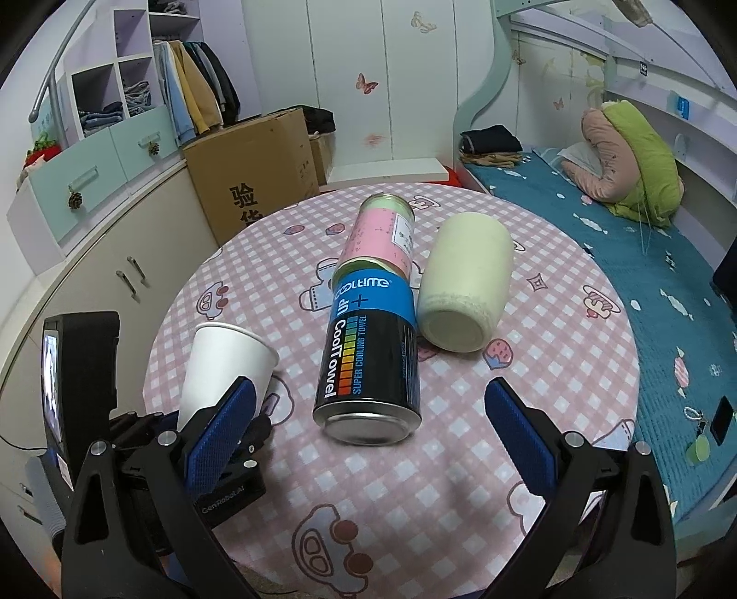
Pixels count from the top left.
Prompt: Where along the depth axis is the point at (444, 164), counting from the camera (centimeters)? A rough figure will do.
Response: about 157 centimeters

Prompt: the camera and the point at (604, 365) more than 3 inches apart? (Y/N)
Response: Y

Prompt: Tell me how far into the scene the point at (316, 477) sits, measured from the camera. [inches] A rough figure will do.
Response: about 6 inches

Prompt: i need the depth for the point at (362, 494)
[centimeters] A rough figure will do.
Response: about 15 centimeters

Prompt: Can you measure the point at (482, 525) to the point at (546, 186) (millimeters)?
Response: about 1428 millimeters

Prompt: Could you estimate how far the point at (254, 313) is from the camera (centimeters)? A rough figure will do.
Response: about 29 centimeters

